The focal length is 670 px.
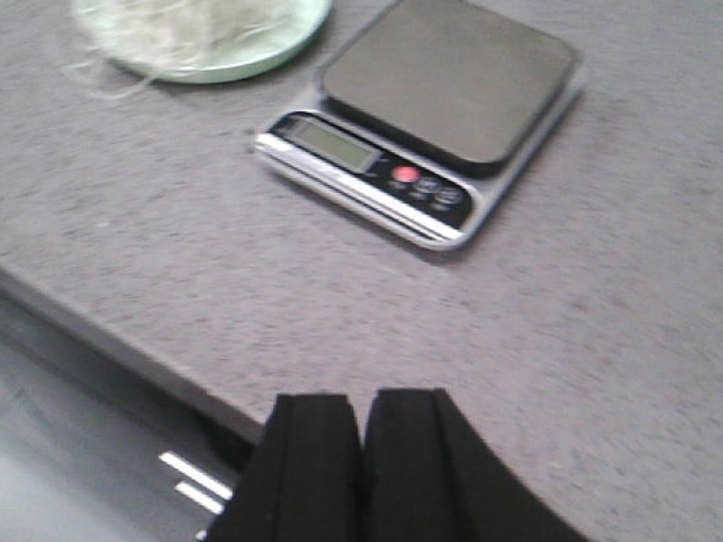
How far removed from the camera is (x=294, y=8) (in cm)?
50.8

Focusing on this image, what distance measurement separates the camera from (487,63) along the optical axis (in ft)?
1.460

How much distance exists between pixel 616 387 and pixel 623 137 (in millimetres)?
196

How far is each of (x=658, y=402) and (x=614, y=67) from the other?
0.278 metres

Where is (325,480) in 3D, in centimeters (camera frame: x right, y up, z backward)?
(-0.5, -2.7, -8.6)

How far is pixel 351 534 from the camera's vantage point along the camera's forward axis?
0.256 feet

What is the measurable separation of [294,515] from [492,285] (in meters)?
0.317

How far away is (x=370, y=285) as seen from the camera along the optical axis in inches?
14.89

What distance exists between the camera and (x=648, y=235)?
1.362 ft

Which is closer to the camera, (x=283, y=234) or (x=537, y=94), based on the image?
(x=283, y=234)

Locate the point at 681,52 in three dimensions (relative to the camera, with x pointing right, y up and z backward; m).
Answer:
(0.249, 0.170, -0.528)

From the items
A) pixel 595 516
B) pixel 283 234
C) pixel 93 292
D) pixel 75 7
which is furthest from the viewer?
pixel 75 7

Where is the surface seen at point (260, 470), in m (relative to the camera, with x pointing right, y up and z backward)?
(-0.013, -0.026, -0.088)

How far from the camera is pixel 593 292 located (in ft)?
1.270

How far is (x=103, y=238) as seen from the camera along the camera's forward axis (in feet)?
1.262

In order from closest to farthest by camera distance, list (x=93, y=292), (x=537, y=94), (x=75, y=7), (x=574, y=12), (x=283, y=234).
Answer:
1. (x=93, y=292)
2. (x=283, y=234)
3. (x=537, y=94)
4. (x=75, y=7)
5. (x=574, y=12)

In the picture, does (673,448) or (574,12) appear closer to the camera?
(673,448)

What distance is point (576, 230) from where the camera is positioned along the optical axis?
0.414 metres

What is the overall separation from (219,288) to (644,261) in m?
0.250

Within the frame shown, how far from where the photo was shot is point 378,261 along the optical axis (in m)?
0.389

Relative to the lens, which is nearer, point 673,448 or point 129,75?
point 673,448

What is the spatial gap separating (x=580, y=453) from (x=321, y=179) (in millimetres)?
204

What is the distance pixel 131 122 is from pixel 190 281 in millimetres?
138
